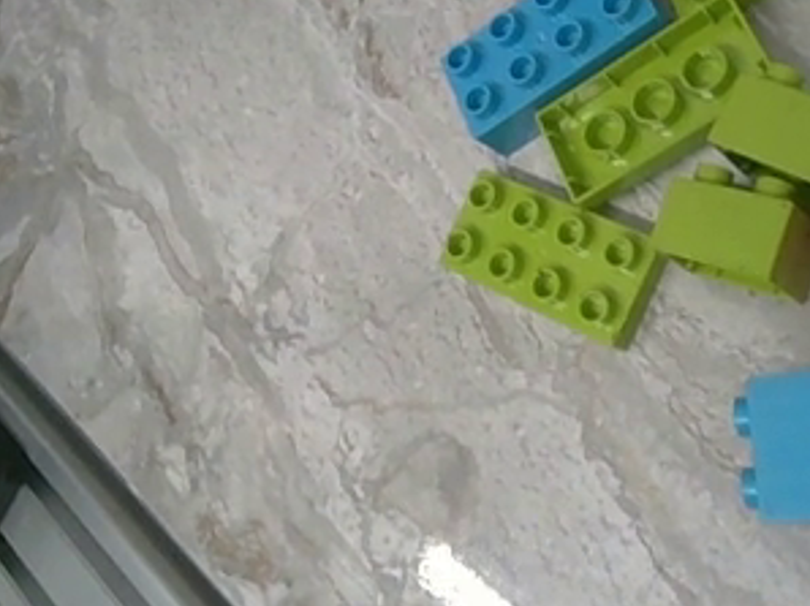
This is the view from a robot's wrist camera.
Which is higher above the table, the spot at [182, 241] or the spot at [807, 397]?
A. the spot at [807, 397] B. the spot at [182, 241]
A

